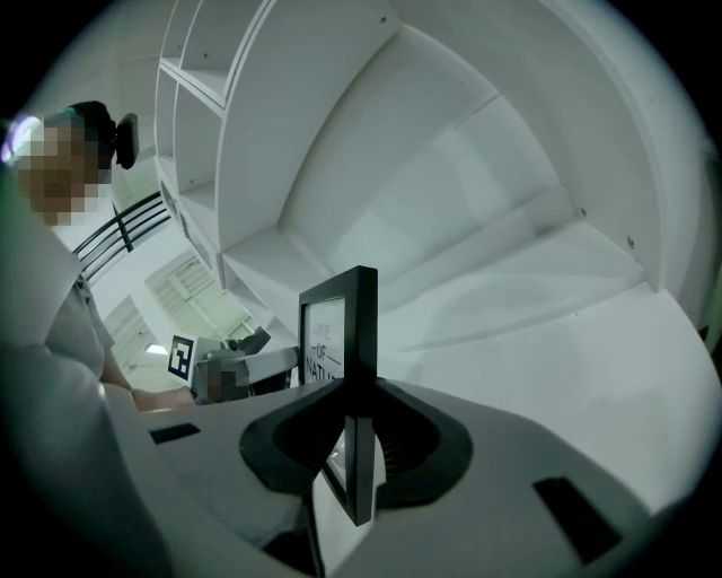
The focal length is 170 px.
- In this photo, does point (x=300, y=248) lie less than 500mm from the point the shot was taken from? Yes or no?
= no
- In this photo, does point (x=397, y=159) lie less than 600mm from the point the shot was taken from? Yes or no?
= yes
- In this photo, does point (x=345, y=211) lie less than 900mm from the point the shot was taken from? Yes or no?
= yes
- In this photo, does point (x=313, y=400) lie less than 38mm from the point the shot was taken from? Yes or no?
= no
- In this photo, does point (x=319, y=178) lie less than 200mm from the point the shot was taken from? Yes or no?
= no
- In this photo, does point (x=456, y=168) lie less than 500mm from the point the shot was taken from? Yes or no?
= yes
